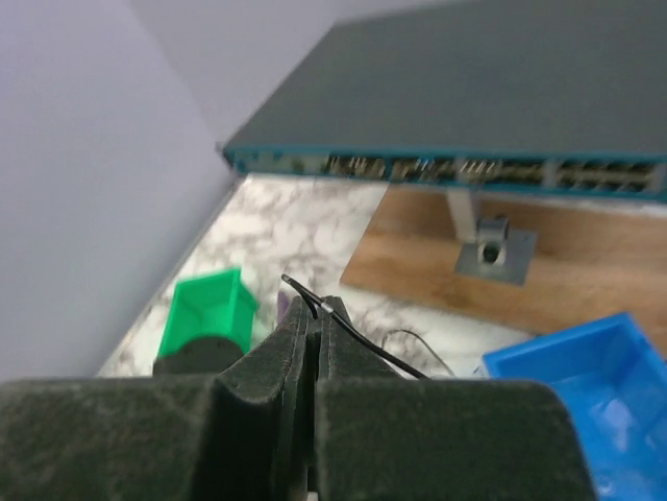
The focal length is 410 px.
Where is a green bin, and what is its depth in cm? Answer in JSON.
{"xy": [212, 305], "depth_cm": 72.3}
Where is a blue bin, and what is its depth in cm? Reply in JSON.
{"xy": [602, 367], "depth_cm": 46.9}
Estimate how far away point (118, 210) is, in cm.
76.0
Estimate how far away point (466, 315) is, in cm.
56.7
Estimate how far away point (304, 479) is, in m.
0.08
